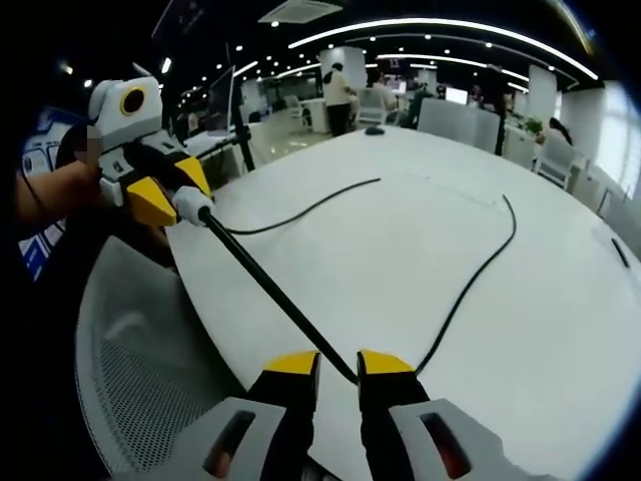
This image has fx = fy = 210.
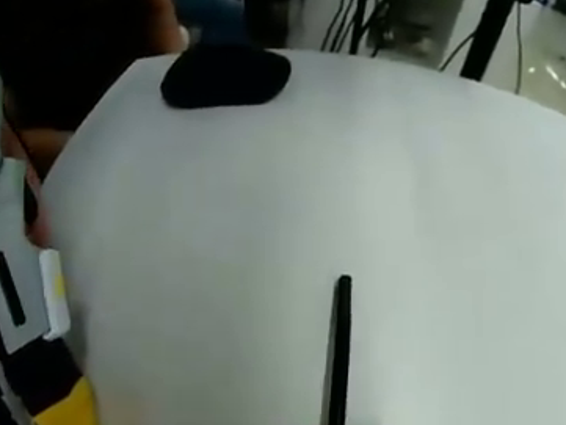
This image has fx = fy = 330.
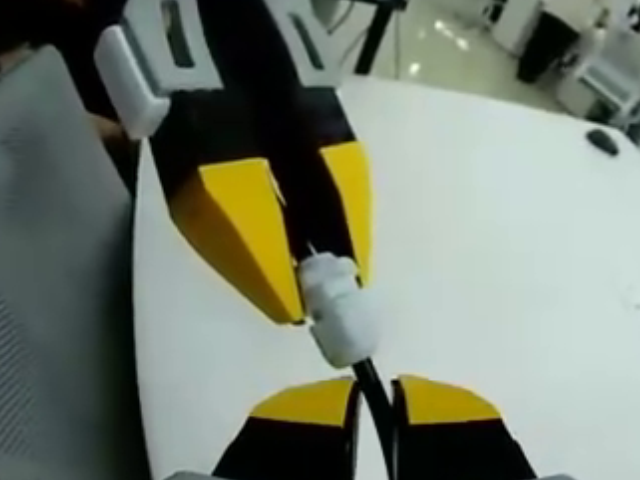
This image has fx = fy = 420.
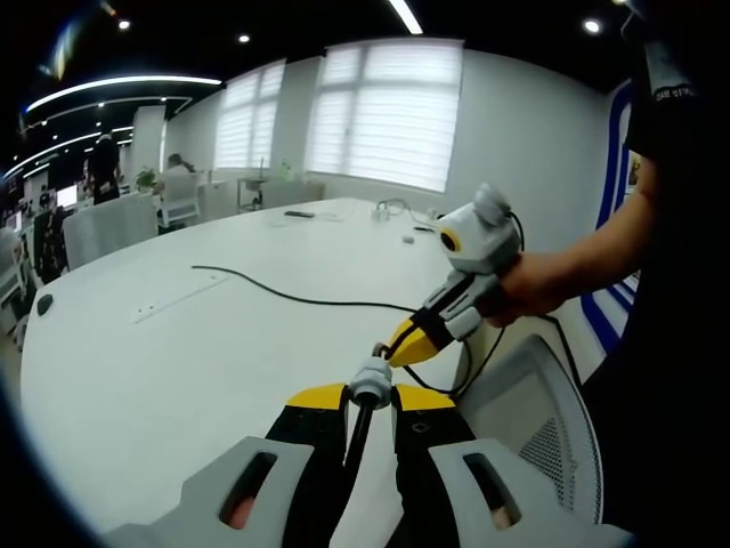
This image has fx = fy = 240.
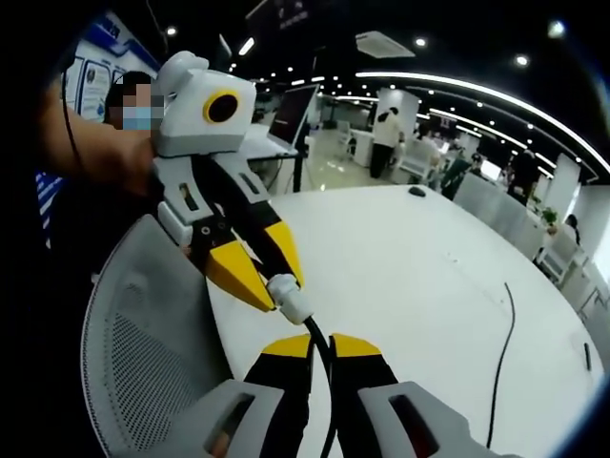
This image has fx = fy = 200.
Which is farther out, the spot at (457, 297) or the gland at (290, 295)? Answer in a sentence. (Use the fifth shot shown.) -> The farther one is the spot at (457, 297).
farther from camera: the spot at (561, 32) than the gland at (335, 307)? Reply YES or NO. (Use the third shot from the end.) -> YES
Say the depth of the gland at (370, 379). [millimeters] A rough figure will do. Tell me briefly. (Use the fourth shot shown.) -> Around 115 mm.
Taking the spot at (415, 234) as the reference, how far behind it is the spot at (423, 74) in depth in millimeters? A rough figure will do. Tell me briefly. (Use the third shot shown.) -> Looks like 2291 mm.
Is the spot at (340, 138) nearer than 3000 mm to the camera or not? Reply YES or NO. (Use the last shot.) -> NO
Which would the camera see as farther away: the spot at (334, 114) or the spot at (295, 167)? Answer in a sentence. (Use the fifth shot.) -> The spot at (334, 114) is the farther one.
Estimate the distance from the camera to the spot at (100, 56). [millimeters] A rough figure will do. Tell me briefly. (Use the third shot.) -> Maybe 104 mm.
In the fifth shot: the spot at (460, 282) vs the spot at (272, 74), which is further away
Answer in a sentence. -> I'd go with the spot at (272, 74).
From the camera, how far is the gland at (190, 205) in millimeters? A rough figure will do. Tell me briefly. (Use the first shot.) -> 103 mm or so.
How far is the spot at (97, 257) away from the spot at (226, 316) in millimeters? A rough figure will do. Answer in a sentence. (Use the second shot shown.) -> It's about 84 mm.
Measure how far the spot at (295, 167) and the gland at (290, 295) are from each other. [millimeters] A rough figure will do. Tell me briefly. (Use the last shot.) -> approx 769 mm
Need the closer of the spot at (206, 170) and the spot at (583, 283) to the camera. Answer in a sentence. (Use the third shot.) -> That would be the spot at (206, 170).
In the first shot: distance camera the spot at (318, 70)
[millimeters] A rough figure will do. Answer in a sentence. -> The camera is 4330 mm from the spot at (318, 70).
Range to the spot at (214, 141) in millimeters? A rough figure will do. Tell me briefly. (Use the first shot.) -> Somewhere near 562 mm.
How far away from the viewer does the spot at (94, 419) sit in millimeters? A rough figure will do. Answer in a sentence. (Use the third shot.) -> It's roughly 238 mm from the lens.
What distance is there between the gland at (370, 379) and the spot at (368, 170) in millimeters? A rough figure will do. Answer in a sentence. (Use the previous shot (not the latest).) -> It's about 2773 mm.
